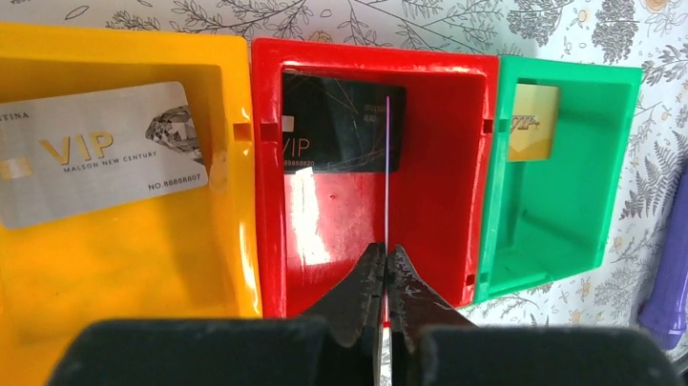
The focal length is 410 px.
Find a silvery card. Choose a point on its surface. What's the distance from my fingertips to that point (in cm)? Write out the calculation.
Where the fingertips would meet: pixel (385, 252), depth: about 14.9 cm
Silvery card: pixel (95, 151), depth: about 18.9 cm
Forward = object depth - fingertip depth = 18.9 - 14.9 = 4.0 cm
Right of the fingertips: about -13.5 cm
Down from the fingertips: about -4.2 cm
Straight-line distance = sqrt(forward^2 + right^2 + down^2) = sqrt(4.0^2 + (-13.5)^2 + (-4.2)^2) = 14.7 cm
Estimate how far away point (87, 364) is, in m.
0.032
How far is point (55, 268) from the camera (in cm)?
20.5
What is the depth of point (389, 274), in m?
0.112
